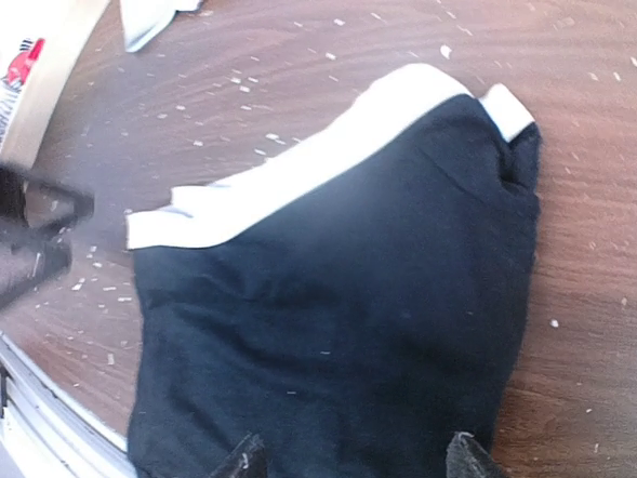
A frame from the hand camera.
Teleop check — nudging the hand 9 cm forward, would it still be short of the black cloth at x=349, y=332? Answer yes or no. no
